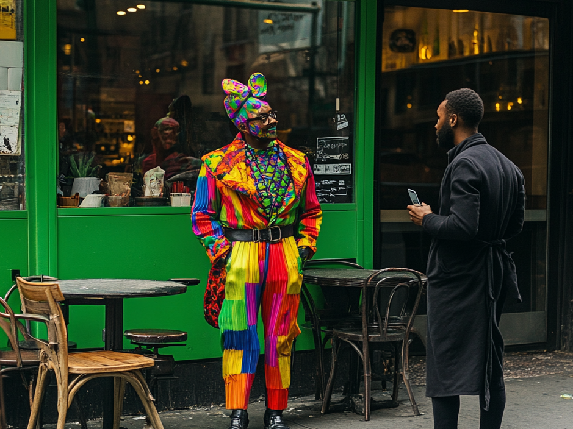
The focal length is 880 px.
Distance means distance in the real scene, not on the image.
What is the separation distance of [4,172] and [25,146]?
205 millimetres

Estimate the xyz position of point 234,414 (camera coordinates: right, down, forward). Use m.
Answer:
(-0.30, 1.17, 5.15)

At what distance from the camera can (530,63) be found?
7.63 meters

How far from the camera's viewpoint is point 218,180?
5.11 meters

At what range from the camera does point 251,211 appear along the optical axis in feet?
16.8

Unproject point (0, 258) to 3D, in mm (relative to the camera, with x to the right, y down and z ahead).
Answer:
(-1724, 263, 5381)

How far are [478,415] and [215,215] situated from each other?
218 centimetres

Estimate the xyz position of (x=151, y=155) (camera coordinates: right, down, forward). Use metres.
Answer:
(-0.92, -0.40, 5.99)

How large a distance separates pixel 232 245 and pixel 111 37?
1.72 meters

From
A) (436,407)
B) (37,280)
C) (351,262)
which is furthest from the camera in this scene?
(351,262)

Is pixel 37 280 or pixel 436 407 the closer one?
pixel 436 407

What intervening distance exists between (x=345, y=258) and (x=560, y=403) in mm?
1791

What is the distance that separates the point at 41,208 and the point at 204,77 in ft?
4.75

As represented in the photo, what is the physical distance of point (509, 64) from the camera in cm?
758

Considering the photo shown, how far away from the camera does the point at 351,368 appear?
588 cm

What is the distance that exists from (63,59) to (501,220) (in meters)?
2.98

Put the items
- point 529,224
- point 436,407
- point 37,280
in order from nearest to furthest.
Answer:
point 436,407, point 37,280, point 529,224

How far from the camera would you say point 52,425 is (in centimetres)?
551

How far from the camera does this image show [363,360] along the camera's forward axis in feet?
17.9

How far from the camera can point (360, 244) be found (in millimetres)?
6373

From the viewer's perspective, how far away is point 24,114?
5.48 m

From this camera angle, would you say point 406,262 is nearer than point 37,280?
No
